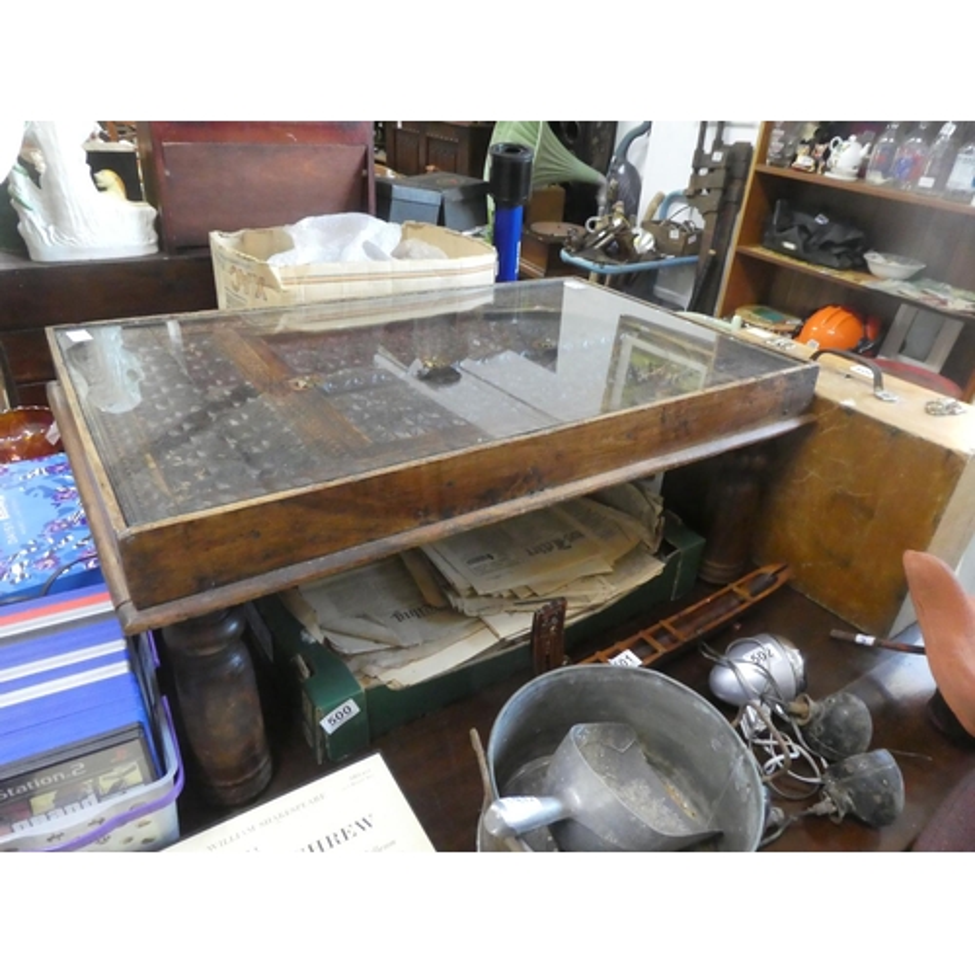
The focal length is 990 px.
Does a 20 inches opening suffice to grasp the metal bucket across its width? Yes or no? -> yes
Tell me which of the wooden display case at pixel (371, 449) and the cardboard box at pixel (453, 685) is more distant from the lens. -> cardboard box
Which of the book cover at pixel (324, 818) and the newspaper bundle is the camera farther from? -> newspaper bundle
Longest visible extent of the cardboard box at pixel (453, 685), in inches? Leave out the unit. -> 19.3
